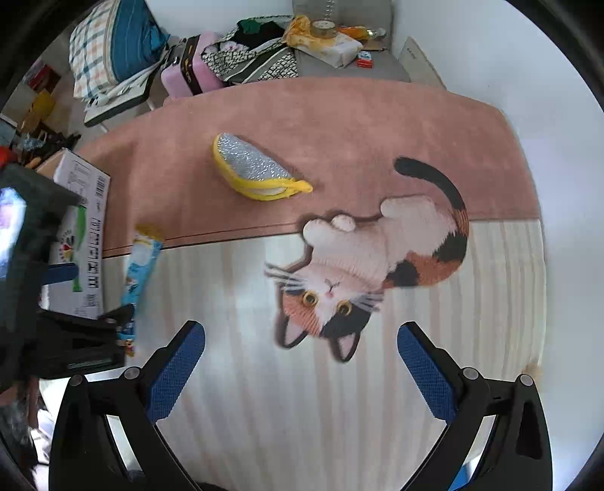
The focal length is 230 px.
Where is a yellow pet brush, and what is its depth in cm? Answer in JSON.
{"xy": [257, 170], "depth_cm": 22.5}
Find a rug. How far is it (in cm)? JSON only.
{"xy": [340, 125], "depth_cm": 26.5}
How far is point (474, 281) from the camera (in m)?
0.25
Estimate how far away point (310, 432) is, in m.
0.23
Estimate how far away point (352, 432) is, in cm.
23.1
